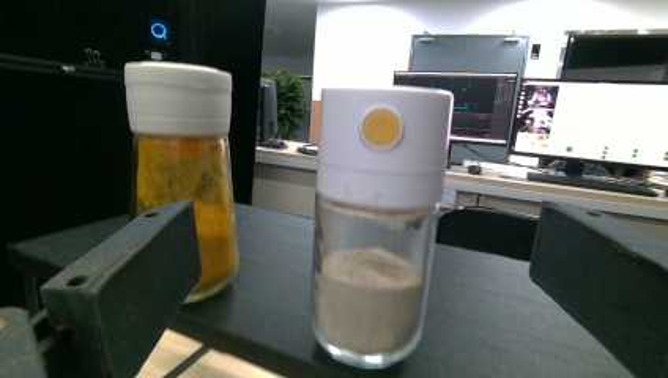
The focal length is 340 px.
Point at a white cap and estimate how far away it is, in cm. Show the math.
Position in the image: (180, 100)
Endpoints: (178, 63), (178, 134)
Apparent span = 134 − 63 = 71 px
Actual span ≈ 4.1 cm
Distance from the camera = focal length × actual span ÷ apparent span = 340 × 4.1 ÷ 71 = 19.6 cm
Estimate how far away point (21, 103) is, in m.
1.079
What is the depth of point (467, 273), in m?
0.280
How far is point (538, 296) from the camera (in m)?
0.250
